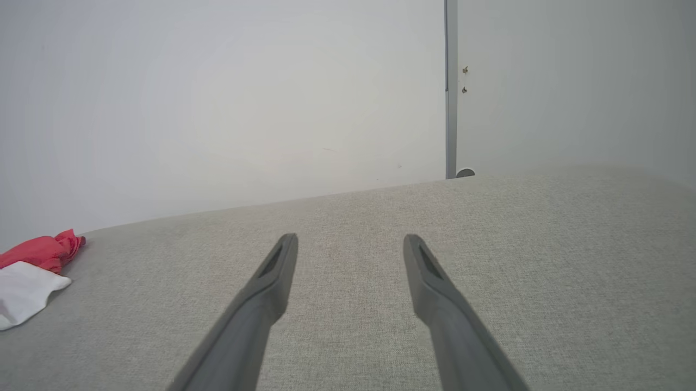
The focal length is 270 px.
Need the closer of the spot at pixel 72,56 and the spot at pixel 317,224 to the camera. The spot at pixel 317,224.
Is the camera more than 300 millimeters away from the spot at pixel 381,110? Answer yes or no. Yes.
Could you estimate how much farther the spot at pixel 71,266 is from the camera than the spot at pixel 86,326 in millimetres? 127 millimeters.
